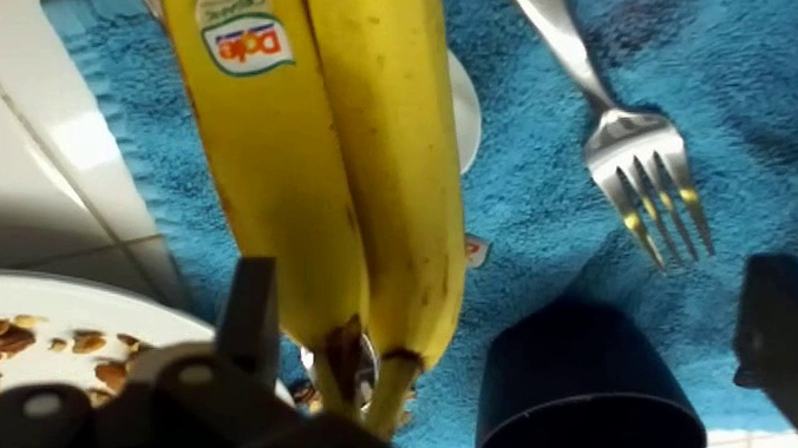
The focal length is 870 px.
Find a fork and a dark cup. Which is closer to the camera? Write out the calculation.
Fork: pixel (633, 150), depth ≈ 27.1 cm
Dark cup: pixel (560, 362), depth ≈ 30.8 cm
Depths: 27.1 < 30.8
Closer to the camera: fork
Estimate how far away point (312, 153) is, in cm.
20.7
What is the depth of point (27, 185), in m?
0.30
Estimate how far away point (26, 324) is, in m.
0.34
